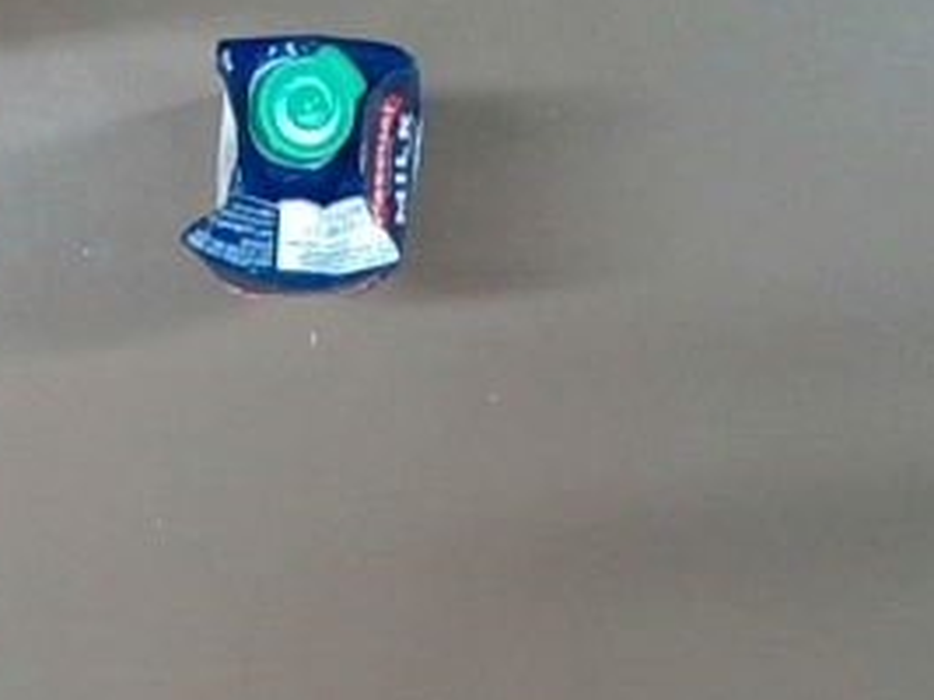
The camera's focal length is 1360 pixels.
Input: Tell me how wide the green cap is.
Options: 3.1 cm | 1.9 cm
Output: 3.1 cm
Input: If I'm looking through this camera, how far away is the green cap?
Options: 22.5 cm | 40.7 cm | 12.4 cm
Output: 40.7 cm
